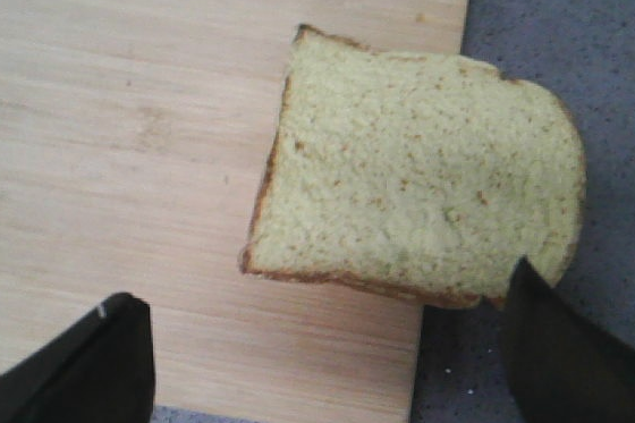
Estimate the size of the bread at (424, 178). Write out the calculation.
Actual size ≈ 13.9 cm
Opposite edges: (271, 148), (580, 209)
Size in pixels = √((580 − 271)² + (209 − 148)²) = 315 px
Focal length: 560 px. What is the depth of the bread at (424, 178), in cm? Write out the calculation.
Distance from the camera = focal length × actual size / size in pixels = 560 × 13.9 / 315 = 24.7 cm
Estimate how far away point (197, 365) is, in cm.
25.0
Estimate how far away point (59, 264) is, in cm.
25.9
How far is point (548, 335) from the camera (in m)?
0.094
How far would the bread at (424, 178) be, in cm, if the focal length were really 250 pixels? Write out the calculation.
Distance from the camera = focal length × actual size / size in pixels = 250 × 13.9 / 315 = 11.0 cm
